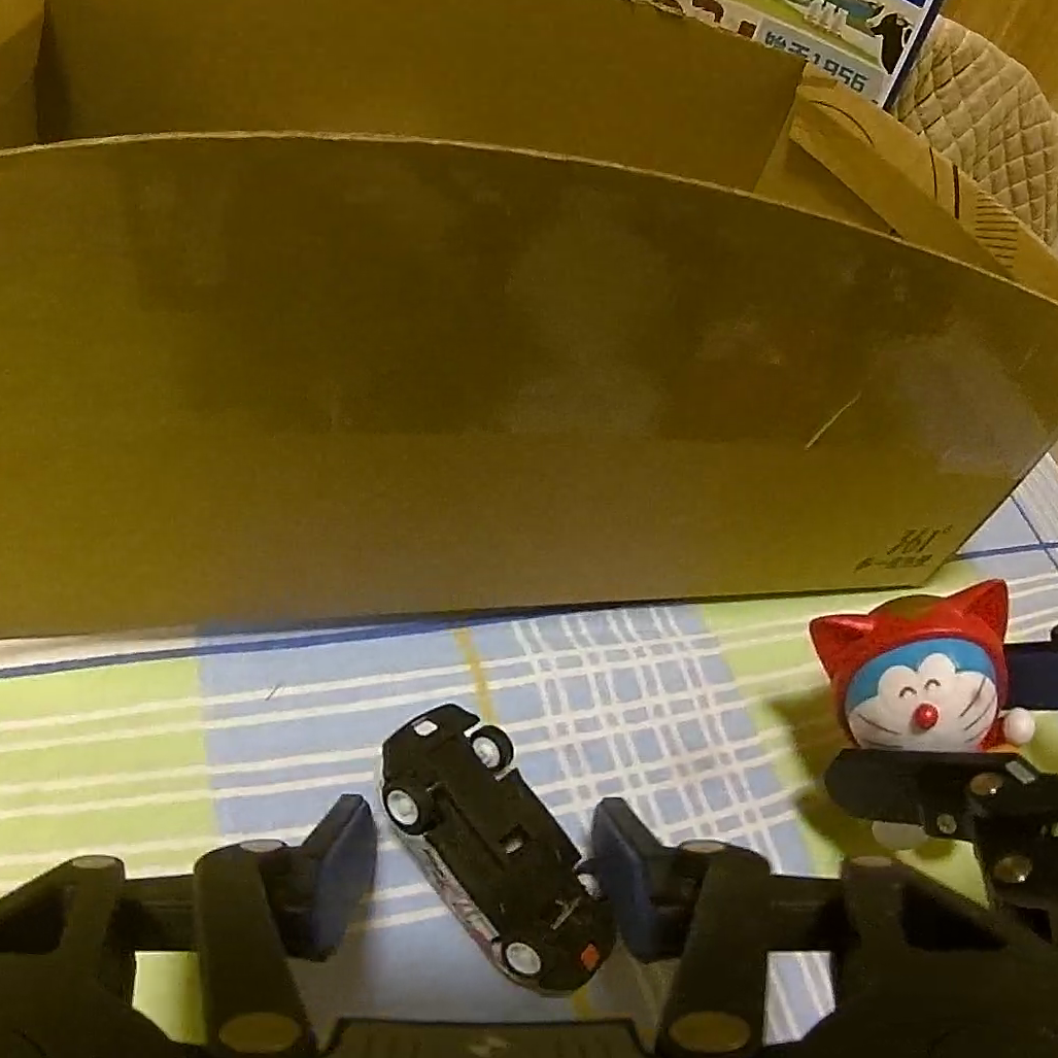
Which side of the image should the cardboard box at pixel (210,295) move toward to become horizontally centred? Right
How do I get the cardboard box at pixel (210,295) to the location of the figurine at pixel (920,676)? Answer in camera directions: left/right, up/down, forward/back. Right 14.0 centimetres / down 6.2 centimetres / forward 4.8 centimetres
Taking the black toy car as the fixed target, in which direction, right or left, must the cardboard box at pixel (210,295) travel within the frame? Right
